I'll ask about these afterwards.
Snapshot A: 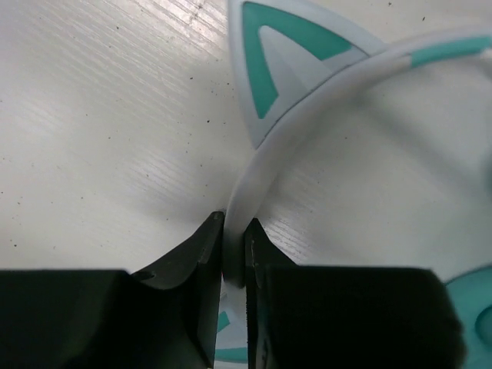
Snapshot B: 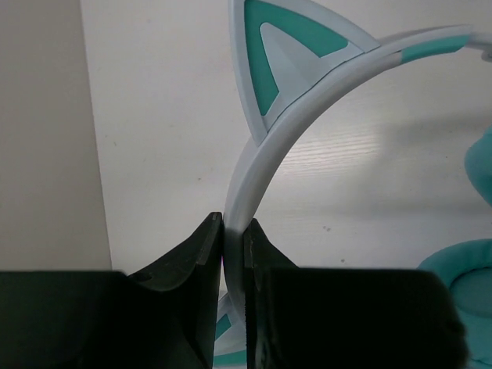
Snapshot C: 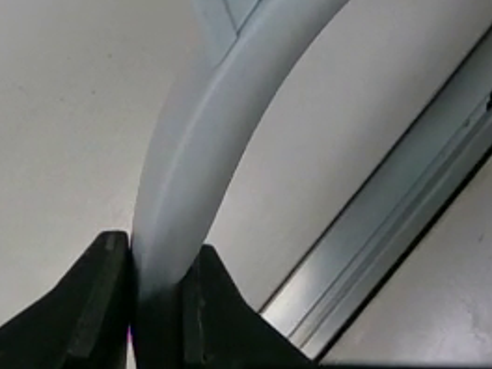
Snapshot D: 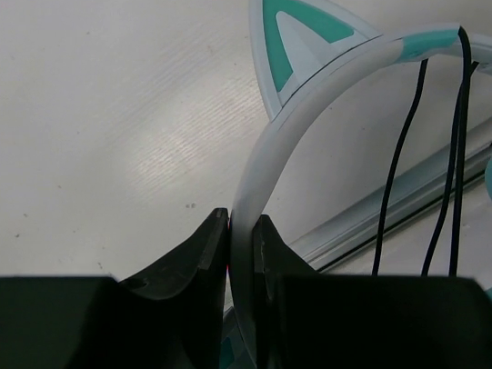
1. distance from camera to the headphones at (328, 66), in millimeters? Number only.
128
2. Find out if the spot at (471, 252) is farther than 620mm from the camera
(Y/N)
N
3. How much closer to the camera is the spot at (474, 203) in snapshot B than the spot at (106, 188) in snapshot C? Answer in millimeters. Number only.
122
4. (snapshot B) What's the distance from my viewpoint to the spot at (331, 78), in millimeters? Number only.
108
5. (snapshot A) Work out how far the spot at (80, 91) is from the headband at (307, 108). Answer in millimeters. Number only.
95
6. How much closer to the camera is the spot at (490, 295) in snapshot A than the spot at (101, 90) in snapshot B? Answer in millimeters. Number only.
362
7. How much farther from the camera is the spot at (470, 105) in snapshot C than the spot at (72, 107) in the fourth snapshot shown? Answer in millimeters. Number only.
69
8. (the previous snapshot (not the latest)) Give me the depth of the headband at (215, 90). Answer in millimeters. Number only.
121
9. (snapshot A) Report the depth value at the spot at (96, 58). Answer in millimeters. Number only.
121
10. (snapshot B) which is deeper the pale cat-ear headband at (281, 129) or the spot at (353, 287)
pale cat-ear headband at (281, 129)
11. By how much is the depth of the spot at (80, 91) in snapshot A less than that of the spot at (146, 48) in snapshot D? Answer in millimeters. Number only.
186
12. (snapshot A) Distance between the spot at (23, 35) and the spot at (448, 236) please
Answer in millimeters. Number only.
218
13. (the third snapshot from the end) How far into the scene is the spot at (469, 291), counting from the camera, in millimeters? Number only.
164
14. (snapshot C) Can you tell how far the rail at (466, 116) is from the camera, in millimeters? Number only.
403
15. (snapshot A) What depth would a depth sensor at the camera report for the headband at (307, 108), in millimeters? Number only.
115
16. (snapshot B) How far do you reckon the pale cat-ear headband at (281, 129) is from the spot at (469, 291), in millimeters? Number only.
143
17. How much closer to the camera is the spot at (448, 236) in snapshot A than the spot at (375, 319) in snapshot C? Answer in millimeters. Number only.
240
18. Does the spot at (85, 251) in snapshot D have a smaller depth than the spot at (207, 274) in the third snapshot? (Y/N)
N
